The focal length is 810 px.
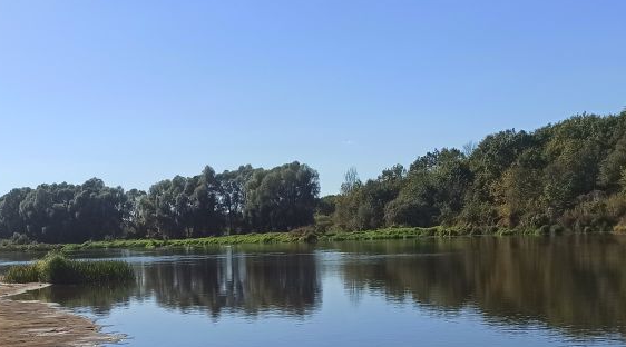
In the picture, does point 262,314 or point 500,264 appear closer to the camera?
point 262,314

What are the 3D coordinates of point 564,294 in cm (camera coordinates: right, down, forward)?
(864, 424, 2937)

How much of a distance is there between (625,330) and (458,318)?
4841 millimetres

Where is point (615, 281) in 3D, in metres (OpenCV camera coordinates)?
(11.44, 4.19, 32.50)

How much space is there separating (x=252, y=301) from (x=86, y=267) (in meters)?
18.2

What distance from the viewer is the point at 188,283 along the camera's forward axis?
44399 mm

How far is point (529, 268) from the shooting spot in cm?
4206

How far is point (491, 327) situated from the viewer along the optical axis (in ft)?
71.7

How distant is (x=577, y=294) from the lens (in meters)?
29.1

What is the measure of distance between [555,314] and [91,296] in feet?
73.2

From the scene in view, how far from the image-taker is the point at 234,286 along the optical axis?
40880mm

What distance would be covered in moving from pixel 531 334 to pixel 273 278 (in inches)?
1003

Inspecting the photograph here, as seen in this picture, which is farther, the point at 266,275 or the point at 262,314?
the point at 266,275

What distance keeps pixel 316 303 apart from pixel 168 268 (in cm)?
3250

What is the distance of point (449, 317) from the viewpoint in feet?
79.7

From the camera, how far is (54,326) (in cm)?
2407

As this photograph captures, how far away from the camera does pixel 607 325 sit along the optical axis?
70.3 feet

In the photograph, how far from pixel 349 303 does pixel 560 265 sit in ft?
58.1

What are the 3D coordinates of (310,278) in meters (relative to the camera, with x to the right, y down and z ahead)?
(-0.20, 5.57, 43.01)

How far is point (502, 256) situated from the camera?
54359 millimetres
